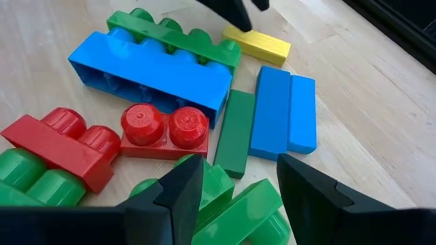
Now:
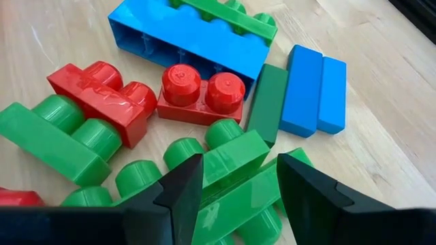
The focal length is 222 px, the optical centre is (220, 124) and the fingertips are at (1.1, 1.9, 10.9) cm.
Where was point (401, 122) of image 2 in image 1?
[375, 133]
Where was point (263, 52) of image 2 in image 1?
[227, 81]
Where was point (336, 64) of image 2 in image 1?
[304, 82]
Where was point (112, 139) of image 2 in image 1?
[73, 189]
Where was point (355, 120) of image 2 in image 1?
[329, 137]
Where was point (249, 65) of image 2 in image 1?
[211, 96]
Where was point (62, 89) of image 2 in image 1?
[18, 144]
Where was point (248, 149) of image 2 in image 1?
[216, 184]
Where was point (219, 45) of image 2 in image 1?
[181, 78]
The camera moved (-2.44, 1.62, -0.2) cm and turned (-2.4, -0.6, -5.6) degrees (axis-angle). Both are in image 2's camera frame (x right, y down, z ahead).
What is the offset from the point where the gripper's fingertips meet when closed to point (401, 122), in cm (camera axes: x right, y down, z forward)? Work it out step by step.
In image 1: (375, 133)
Lens distortion: small
With the camera's turn undone = (375, 133) rotated by (2.4, 0.6, 5.6) degrees = (377, 139)
Parallax in x = 377 − 401 = -24 px
Pixels from centre = 377 − 220 = 157 px
Depth = (focal length × move right − pixels from centre × move ahead) / parallax = (222 × (-2.44) − 157 × (-0.2)) / (-24) = (-541.68 − (-31.4)) / (-24) = -510.28 / (-24) = 21.3 cm
Right of the camera ≈ 17.6 cm
Down from the camera ≈ -0.2 cm
Offset = (right, down, depth) − fingertips = (17.6, -0.2, 21.3) − (1.1, 1.9, 10.9) = (16.5, -2.1, 10.4) cm
Is that point where the fingertips would close? no
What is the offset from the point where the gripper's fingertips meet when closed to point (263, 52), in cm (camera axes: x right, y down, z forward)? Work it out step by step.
In image 1: (227, 81)
Lens distortion: small
With the camera's turn undone = (227, 81) rotated by (2.4, 0.6, 5.6) degrees = (234, 72)
Parallax in x = 234 − 263 = -29 px
Pixels from centre = 234 − 220 = 14 px
Depth = (focal length × move right − pixels from centre × move ahead) / parallax = (222 × (-2.44) − 14 × (-0.2)) / (-29) = (-541.68 − (-2.8)) / (-29) = -538.88 / (-29) = 18.6 cm
Right of the camera = (x − centre x) × depth / focal length = (263 − 220) × 18.6 / 222 = 3.6 cm
Down from the camera = (y − centre y) × depth / focal length = (52 − 124) × 18.6 / 222 = -6.0 cm
Offset = (right, down, depth) − fingertips = (3.6, -6.0, 18.6) − (1.1, 1.9, 10.9) = (2.5, -7.9, 7.7) cm
Is that point where the fingertips would close? no
